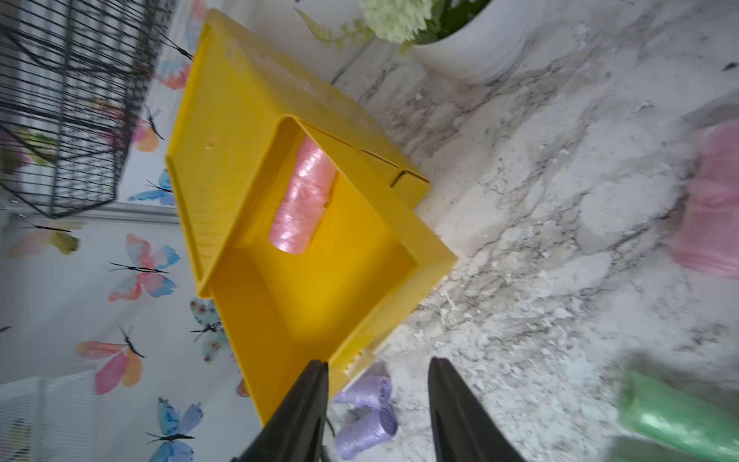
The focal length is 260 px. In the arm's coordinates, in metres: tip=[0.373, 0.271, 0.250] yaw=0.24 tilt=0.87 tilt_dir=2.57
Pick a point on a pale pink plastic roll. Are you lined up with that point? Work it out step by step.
Pale pink plastic roll: pixel (298, 215)
Where the gripper would land if lowered vertically: (513, 303)
Error right in the image ≈ -0.124 m
Error up in the image ≈ 0.077 m
Image right, in the arm's axes = (cos(yaw), sin(yaw)) = (cos(0.24), sin(0.24)) = (0.971, 0.238)
Image up, in the arm's axes = (-sin(yaw), cos(yaw)) = (-0.238, 0.971)
Move = error right × image right + error up × image up = -0.124 × (0.971, 0.238) + 0.077 × (-0.238, 0.971) = (-0.139, 0.045) m
Goal = tip + move = (0.373, 0.271) + (-0.139, 0.045) = (0.234, 0.316) m
Distance to move = √((-0.139)² + 0.045²) = 0.146 m
Lined up (within 0.02 m)? 0.146 ≥ 0.02, so no
